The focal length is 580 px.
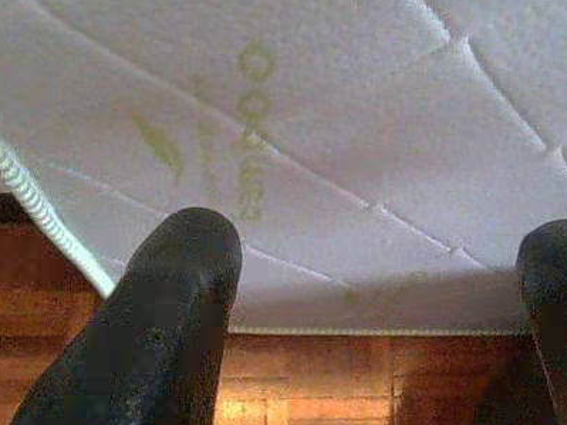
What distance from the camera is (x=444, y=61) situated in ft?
0.672

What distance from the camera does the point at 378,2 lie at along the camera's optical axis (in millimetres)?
178

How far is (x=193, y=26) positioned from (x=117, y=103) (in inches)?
2.31

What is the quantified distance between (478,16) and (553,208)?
0.614 feet

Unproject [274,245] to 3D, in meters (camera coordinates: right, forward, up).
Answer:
(-0.006, 0.387, -0.022)

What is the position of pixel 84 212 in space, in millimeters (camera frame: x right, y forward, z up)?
(-113, 338, 0)

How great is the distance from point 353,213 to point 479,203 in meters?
0.074

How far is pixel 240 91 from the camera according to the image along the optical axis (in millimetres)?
225

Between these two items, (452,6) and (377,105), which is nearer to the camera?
(452,6)

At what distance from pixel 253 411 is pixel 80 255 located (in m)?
0.319

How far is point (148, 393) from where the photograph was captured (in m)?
0.062

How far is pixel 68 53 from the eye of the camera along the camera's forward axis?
0.207 m

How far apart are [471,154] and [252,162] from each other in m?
0.106

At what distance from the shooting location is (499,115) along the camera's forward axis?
0.238 m

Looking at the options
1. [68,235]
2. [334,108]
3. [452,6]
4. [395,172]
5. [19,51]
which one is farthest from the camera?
[68,235]

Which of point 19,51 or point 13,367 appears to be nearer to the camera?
point 19,51

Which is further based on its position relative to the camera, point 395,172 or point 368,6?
point 395,172

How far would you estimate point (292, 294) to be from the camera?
0.502m

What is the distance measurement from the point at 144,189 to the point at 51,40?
0.386 ft

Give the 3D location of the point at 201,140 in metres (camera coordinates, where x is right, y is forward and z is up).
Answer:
(-0.037, 0.260, 0.032)

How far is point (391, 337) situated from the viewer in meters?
0.676

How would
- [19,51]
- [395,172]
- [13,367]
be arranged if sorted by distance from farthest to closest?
1. [13,367]
2. [395,172]
3. [19,51]

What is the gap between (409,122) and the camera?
244mm
